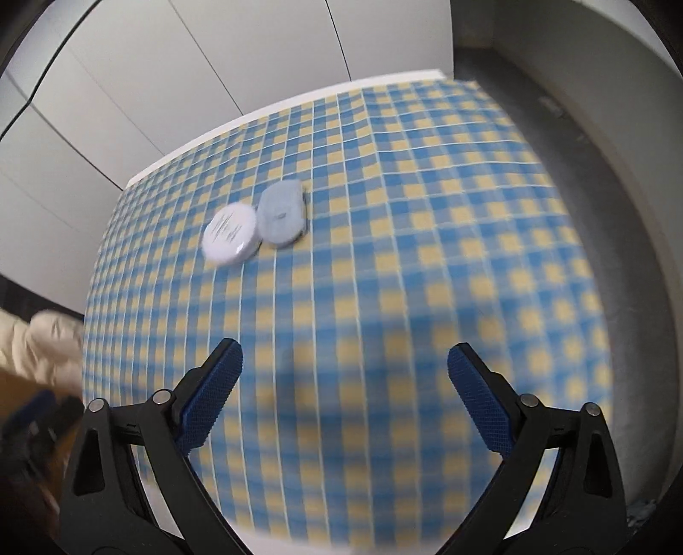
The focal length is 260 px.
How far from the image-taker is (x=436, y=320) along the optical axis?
145mm

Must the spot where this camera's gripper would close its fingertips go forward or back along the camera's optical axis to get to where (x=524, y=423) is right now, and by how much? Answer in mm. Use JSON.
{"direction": "back", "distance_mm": 76}

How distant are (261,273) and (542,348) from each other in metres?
0.198

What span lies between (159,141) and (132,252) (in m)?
1.058

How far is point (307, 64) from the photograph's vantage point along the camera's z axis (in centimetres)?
76.0

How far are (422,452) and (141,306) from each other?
10.96 inches

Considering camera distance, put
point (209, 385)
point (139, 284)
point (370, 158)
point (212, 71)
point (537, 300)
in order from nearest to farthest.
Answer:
point (209, 385) → point (537, 300) → point (370, 158) → point (139, 284) → point (212, 71)

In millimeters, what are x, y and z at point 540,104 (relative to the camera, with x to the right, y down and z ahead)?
(888, -745, 750)

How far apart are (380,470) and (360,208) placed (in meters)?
0.174

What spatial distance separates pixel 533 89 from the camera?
2.608 ft

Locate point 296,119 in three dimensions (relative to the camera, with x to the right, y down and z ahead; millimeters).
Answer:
(-51, -167, 256)

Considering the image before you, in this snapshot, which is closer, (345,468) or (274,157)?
(345,468)

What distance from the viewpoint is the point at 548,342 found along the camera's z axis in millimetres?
120

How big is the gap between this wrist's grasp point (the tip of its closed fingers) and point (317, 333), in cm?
3.5

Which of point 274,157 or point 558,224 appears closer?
point 558,224

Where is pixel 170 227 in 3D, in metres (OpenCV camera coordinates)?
(-0.190, -0.047, 0.243)

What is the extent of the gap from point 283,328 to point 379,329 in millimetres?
63

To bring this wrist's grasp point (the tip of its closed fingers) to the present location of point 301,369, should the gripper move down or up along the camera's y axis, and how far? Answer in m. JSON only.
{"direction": "down", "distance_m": 0.025}

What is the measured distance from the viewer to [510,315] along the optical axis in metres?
0.134

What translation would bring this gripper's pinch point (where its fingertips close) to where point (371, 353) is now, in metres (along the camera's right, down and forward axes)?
(0.016, 0.012, 0.018)

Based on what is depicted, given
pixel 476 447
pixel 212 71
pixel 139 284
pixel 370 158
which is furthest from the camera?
pixel 212 71

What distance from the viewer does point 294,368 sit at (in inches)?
6.09

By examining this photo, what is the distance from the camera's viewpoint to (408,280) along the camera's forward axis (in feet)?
0.520

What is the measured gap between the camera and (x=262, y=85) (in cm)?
81.3

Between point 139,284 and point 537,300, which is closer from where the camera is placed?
point 537,300

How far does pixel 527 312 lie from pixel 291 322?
5.93 inches

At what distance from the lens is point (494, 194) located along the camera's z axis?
16.6cm
